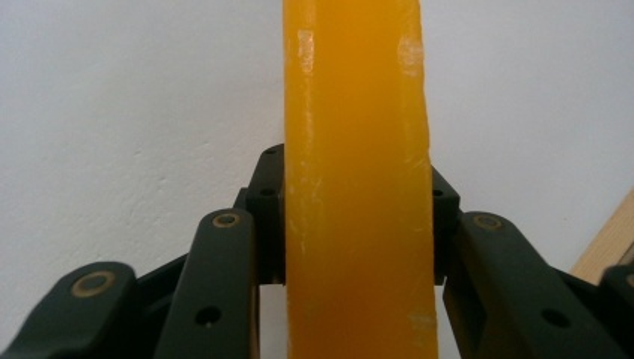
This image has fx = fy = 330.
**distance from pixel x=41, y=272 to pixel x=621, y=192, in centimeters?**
26.0

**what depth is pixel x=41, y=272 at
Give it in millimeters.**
132

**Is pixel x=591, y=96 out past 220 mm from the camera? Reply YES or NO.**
NO.

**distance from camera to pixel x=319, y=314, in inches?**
2.7

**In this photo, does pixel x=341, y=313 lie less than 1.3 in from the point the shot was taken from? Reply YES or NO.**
NO.

